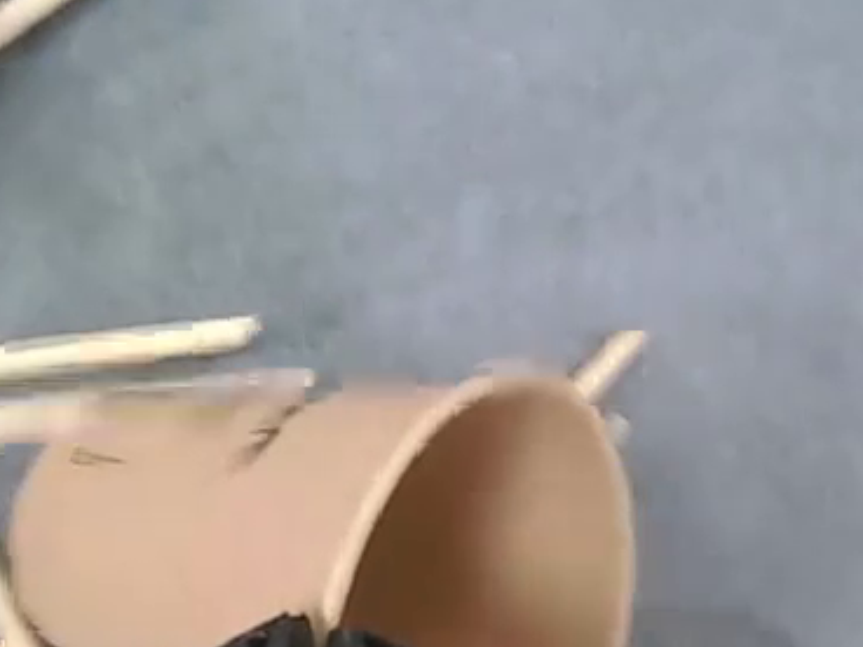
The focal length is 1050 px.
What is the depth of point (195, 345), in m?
0.226
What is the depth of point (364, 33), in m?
0.229
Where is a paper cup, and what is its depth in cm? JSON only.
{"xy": [127, 526], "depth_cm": 18.6}
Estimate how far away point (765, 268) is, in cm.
25.4
